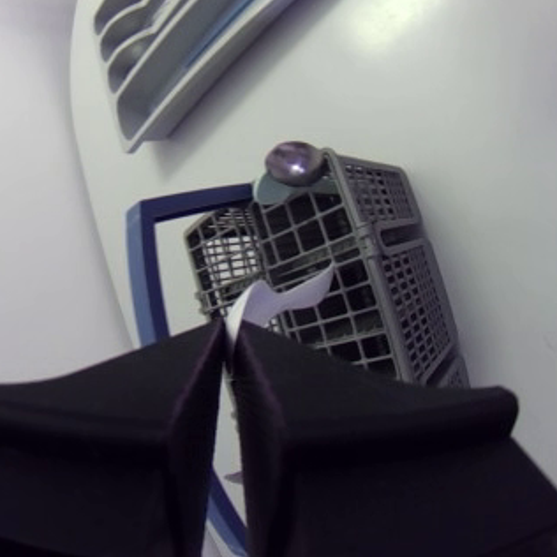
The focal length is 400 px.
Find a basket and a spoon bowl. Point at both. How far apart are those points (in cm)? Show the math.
Basket: at (376, 272), depth ≈ 20.1 cm
Spoon bowl: at (295, 161), depth ≈ 21.8 cm
Difference across the image ≈ 7.3 cm
Depth difference = 21.8 − 20.1 = 1.7 cm
Straight-line distance = √(difference across the image² + depth difference²) = √(7.3² + 1.7²) = 7.5 cm
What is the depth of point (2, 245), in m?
0.57
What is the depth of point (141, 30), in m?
0.55
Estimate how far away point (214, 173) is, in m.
0.47
